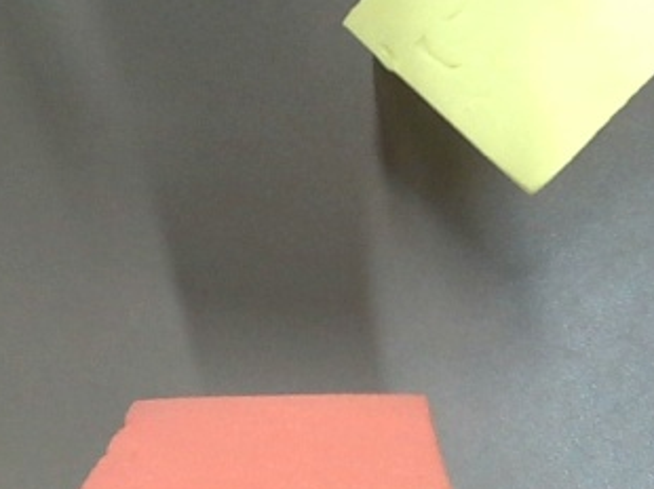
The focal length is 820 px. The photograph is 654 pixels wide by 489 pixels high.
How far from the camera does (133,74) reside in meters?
0.268

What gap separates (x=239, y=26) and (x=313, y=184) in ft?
0.179

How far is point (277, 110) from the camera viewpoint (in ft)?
0.856

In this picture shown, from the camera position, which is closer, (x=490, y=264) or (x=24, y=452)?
(x=490, y=264)

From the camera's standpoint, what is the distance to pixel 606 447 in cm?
25.4

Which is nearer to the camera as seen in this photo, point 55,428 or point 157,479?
point 157,479

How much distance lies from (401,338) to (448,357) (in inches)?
0.63

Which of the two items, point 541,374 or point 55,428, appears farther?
point 55,428

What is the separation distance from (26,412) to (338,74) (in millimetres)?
162

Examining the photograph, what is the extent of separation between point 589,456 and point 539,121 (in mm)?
120

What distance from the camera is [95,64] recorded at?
0.270m

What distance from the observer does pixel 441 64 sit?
19.4 cm

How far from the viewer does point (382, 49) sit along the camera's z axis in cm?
19.6

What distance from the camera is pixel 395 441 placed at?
0.487 feet

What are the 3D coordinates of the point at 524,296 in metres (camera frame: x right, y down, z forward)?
(0.061, 0.016, 0.253)

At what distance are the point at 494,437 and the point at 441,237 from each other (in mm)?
67

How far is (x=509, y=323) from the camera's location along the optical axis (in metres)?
0.255

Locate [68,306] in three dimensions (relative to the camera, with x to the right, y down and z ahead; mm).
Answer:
(-89, 22, 282)

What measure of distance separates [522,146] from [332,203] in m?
0.082

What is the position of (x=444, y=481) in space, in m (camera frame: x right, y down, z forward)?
(0.019, 0.039, 0.132)

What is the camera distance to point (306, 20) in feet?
0.840

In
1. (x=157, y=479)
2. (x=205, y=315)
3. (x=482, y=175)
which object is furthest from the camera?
(x=205, y=315)

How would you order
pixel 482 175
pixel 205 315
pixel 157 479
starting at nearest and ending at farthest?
pixel 157 479 < pixel 482 175 < pixel 205 315
